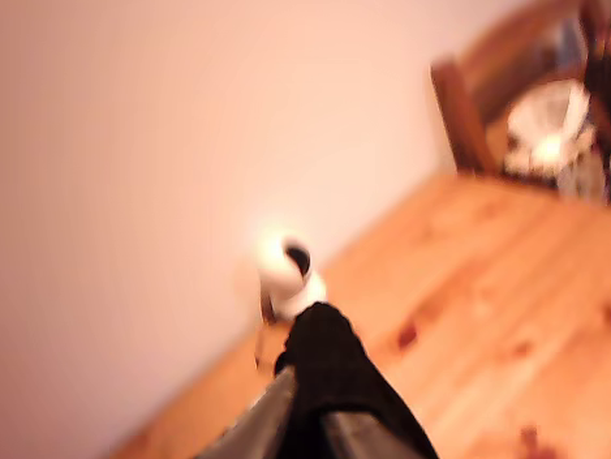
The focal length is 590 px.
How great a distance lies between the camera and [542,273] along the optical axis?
2.540 ft

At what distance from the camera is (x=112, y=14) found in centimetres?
67.2

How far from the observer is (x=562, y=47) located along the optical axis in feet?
3.65

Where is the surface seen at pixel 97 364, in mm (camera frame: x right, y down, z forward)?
(-275, 179, 766)

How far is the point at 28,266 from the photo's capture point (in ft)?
2.24

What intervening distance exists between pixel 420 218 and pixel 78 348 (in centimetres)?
56.2

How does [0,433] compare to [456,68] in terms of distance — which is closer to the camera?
[0,433]

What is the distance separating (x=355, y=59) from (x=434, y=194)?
276 mm

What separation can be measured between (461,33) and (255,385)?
65.9 cm

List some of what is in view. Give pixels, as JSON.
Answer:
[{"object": "shorts", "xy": [335, 346]}]

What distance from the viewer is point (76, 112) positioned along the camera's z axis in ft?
2.21

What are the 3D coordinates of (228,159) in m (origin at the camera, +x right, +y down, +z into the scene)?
(-0.105, -0.095, 0.805)

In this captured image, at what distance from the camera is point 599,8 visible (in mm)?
1145

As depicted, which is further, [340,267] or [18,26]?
[340,267]

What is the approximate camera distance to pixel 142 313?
2.584 feet

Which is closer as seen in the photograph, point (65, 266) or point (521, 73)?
point (65, 266)

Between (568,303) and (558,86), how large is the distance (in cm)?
45.5

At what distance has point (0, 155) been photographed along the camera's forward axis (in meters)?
0.64
